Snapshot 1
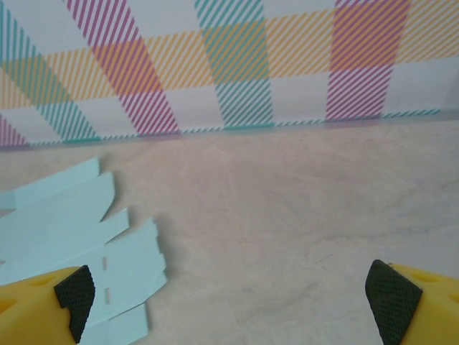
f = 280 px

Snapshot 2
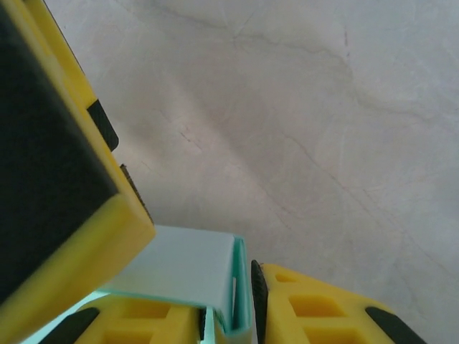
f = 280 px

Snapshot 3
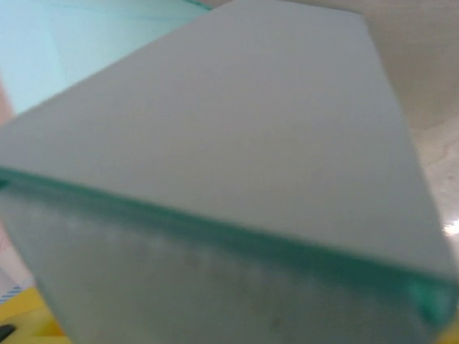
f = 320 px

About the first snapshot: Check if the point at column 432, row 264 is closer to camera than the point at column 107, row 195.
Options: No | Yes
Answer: Yes
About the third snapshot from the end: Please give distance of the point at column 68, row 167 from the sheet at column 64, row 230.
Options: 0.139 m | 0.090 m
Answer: 0.139 m
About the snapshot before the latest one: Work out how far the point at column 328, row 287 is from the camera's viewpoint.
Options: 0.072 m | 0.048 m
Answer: 0.072 m
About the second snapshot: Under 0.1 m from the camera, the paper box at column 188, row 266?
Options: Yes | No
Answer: Yes
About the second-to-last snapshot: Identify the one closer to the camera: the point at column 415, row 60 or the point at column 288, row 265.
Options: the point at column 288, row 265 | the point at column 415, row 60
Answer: the point at column 288, row 265
